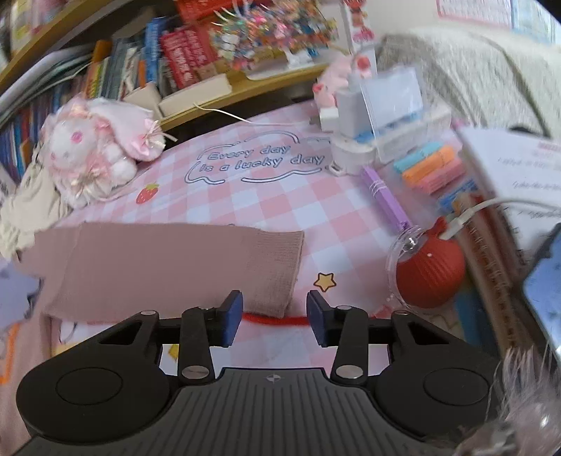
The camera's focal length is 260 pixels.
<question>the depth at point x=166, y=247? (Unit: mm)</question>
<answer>Roughly 240 millimeters.</answer>
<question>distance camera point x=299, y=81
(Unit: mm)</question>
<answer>Approximately 384 millimeters.</answer>
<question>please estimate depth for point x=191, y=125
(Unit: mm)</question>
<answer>It's roughly 422 millimeters from the lens.</answer>
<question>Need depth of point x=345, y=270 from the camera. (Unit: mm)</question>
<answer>186 millimeters or so.</answer>
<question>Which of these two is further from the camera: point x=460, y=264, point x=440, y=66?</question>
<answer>Point x=440, y=66 is the more distant one.</answer>
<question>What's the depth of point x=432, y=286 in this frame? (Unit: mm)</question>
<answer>Roughly 123 millimeters from the viewpoint.</answer>
